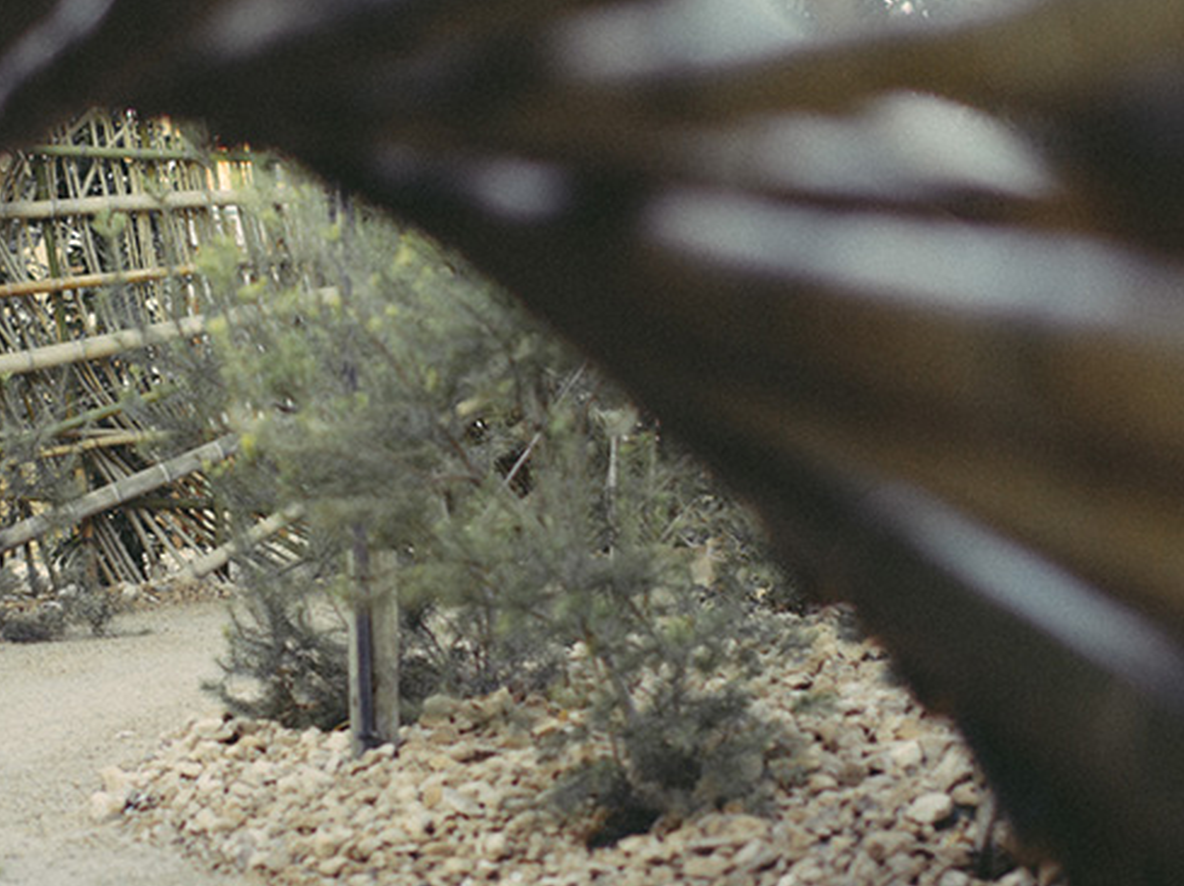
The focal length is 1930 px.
Q1. How long is the green shrub at (475,521), measured along its longest visible side?
A1. The overall length of the green shrub at (475,521) works out to 1.60 meters.

Q2. Estimate how far from the lens the green shrub at (475,521) is.
A2. The green shrub at (475,521) is at a depth of 4.04 meters.

